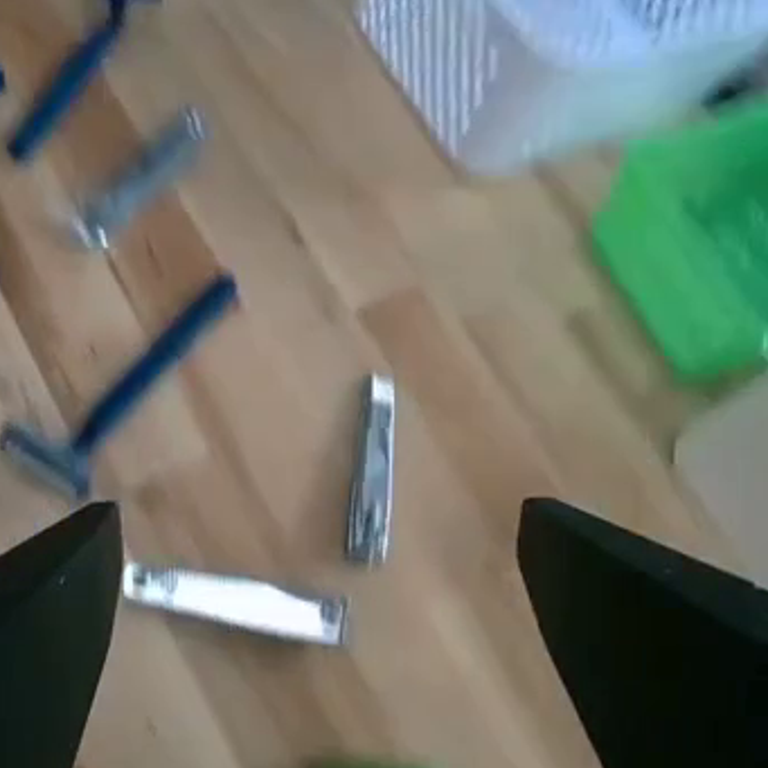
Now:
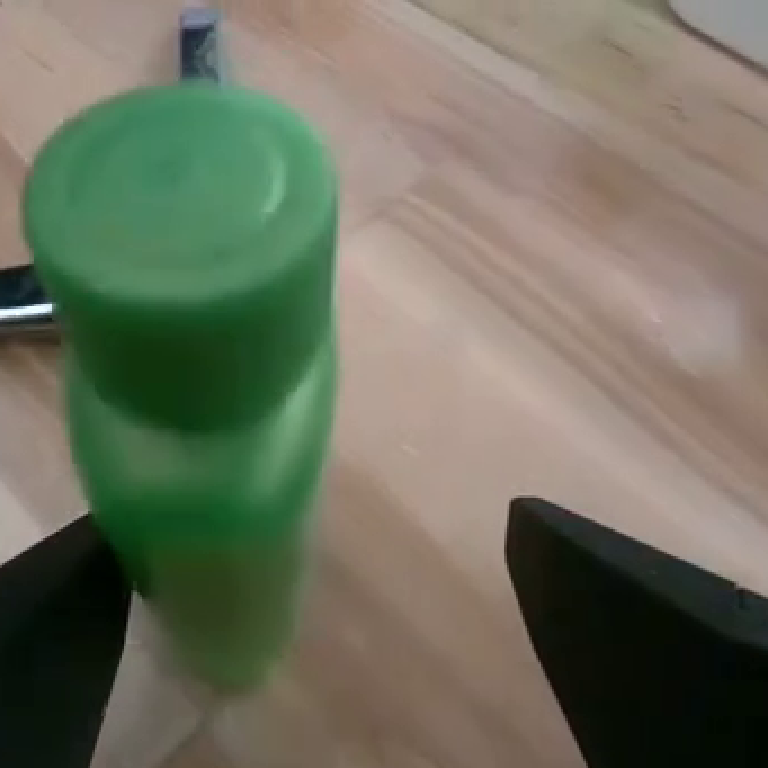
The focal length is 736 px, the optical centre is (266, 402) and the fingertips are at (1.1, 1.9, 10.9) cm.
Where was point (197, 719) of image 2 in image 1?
out of view
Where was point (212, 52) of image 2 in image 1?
[388, 431]
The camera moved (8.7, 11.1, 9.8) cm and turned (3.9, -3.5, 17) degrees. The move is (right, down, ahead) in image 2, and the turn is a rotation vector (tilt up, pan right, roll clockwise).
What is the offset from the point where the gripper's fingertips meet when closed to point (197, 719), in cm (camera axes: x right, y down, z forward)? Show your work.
Match in image 1: out of view, so can't triangulate
Depth: about 12.7 cm
Right of the camera = (x - centre x) * depth / focal length = (197 - 266) * 12.7 / 736 = -1.2 cm
Down from the camera = (y - centre y) * depth / focal length = (719 - 402) * 12.7 / 736 = 5.5 cm
From the fingertips = (right, down, depth) - fingertips = (-1.2, 5.5, 12.7) - (1.1, 1.9, 10.9) = (-2.3, 3.6, 1.8) cm
Would closing now pinch that exact spot? no
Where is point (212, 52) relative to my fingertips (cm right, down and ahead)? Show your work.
Match in image 1: (388, 431)
Lens distortion: small
With the camera's turn undone = (388, 431) rotated by (-3.9, 3.5, -17) degrees = (445, 437)
Shift in y = 437 - 52 = 385 px
Pixels from centre = 437 - 402 = 35 px
Depth = (focal length * move down - pixels from centre * move ahead) / shift = (736 * 11.1 - 35 * 9.8) / 385 = (8169.6 - 343) / 385 = 7826.6 / 385 = 20.3 cm
Right of the camera = (x - centre x) * depth / focal length = (212 - 266) * 20.3 / 736 = -1.5 cm
Down from the camera = (y - centre y) * depth / focal length = (52 - 402) * 20.3 / 736 = -9.7 cm
From the fingertips = (right, down, depth) - fingertips = (-1.5, -9.7, 20.3) - (1.1, 1.9, 10.9) = (-2.6, -11.6, 9.4) cm
Would closing now pinch that exact spot? no
